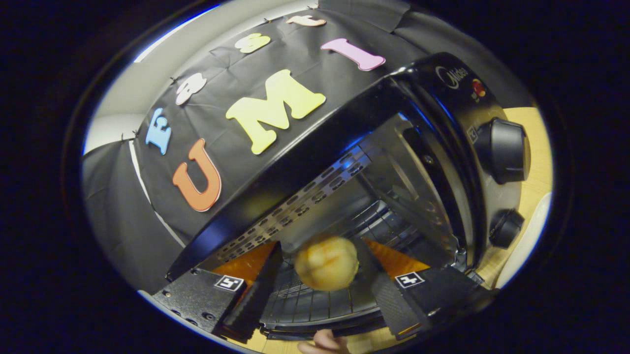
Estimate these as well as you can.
Input: Point (x=187, y=184) is how far from the camera?
Options: 956 millimeters | 1600 millimeters | 2677 millimeters | 571 millimeters
Output: 571 millimeters
Input: Give me the range from the camera to point (x=185, y=185).
Options: 1125 millimeters | 802 millimeters | 572 millimeters | 1578 millimeters
Output: 572 millimeters
Input: camera to point (x=246, y=134) distance pls
Options: 343 millimeters | 543 millimeters
Output: 543 millimeters
Input: Say the depth of point (x=297, y=132).
Options: 527 millimeters | 266 millimeters | 1046 millimeters | 134 millimeters
Output: 527 millimeters
Input: Is point (x=295, y=91) in excess of 200 millimeters from the lens?
Options: Yes | No
Output: Yes
Input: Guess how far point (x=312, y=97) is from the lens.
Options: 254 millimeters | 509 millimeters
Output: 509 millimeters
